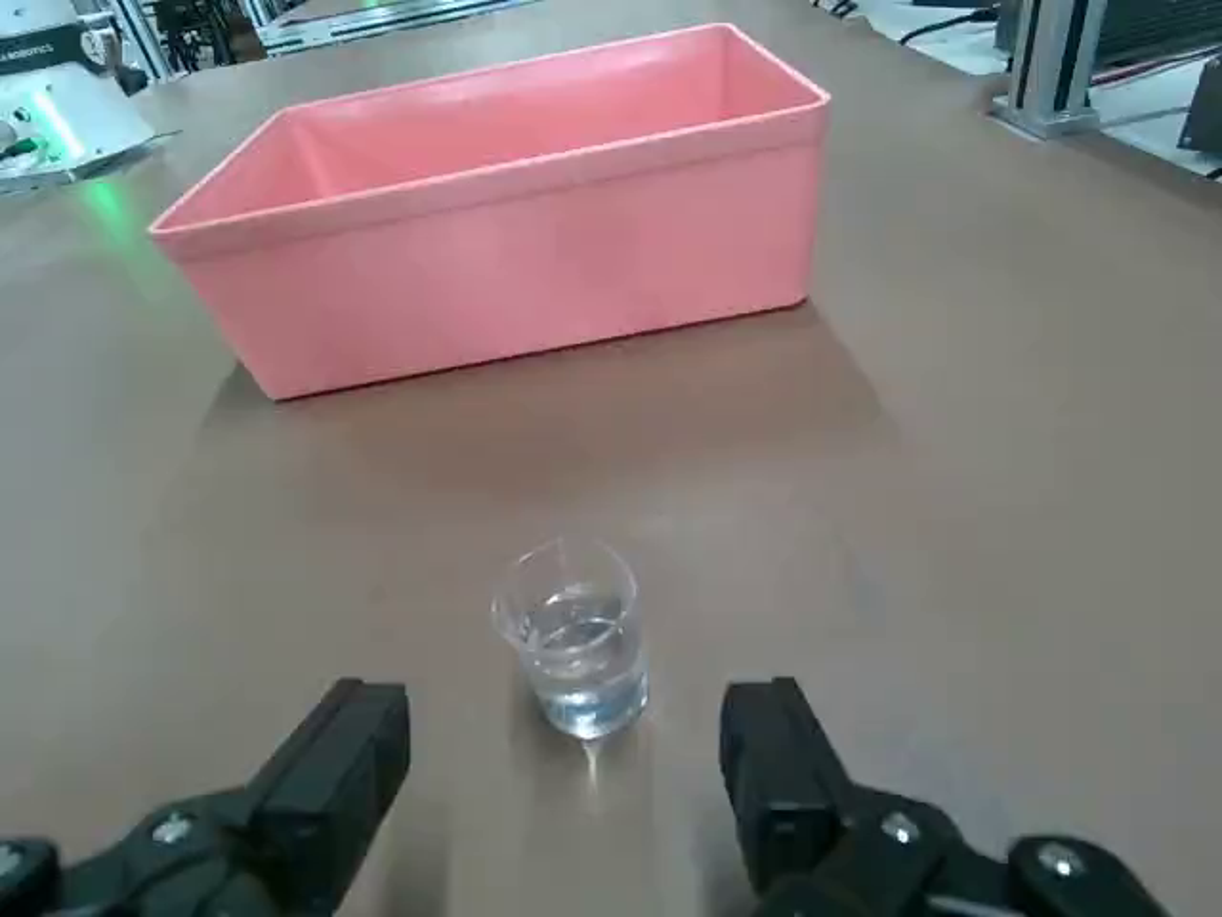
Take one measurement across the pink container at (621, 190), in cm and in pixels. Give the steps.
Real size ≈ 30.2 cm
Edges: (181, 269), (820, 152)
Size in the image = √((820 − 181)² + (269 − 152)²) = 650 px
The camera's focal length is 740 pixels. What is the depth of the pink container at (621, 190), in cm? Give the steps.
Depth = focal length × real size / size in the image = 740 × 30.2 / 650 = 34.4 cm
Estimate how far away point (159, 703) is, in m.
0.25
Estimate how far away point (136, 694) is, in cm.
25.9
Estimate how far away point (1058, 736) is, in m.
0.20
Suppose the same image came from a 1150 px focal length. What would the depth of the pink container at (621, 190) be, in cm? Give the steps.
Depth = focal length × real size / size in the image = 1150 × 30.2 / 650 = 53.4 cm
